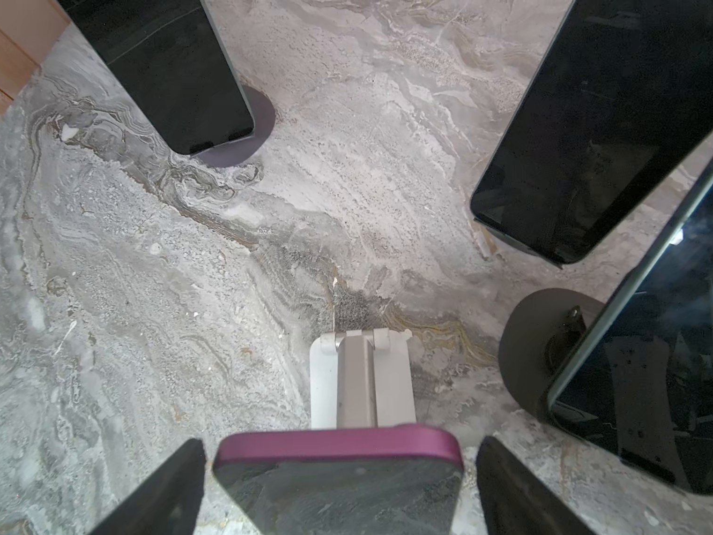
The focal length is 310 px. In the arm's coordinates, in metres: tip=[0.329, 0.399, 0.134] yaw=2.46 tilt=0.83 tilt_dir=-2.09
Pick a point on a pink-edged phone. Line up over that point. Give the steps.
Pink-edged phone: pixel (344, 495)
Spot straight below the gripper: (336, 454)
Offset right in the picture ≈ 0.002 m
Offset up in the picture ≈ -0.010 m
Picture right, in the arm's axes = (cos(yaw), sin(yaw)) = (cos(2.46), sin(2.46)) = (-0.777, 0.630)
Picture up, in the arm's axes = (-sin(yaw), cos(yaw)) = (-0.630, -0.777)
Move = offset right * picture right + offset up * picture up = 0.002 * (-0.777, 0.630) + (-0.010) * (-0.630, -0.777) = (0.005, 0.009) m
Target = tip + move = (0.329, 0.399) + (0.005, 0.009) = (0.334, 0.408) m
Length of the move = sqrt(0.005^2 + 0.009^2) = 0.010 m
Lined up already (within 0.02 m)? 0.010 < 0.02, so yes
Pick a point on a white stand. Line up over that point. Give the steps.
White stand: pixel (360, 370)
Spot straight below the gripper: (336, 454)
Offset right in the picture ≈ -0.001 m
Offset up in the picture ≈ 0.029 m
Picture right, in the arm's axes = (cos(yaw), sin(yaw)) = (cos(2.46), sin(2.46)) = (-0.777, 0.630)
Picture up, in the arm's axes = (-sin(yaw), cos(yaw)) = (-0.630, -0.777)
Move = offset right * picture right + offset up * picture up = -0.001 * (-0.777, 0.630) + 0.029 * (-0.630, -0.777) = (-0.017, -0.023) m
Target = tip + move = (0.329, 0.399) + (-0.017, -0.023) = (0.312, 0.376) m
Length of the move = sqrt((-0.017)^2 + (-0.023)^2) = 0.029 m
Lined up already (within 0.02 m)? 0.029 >= 0.02, so no
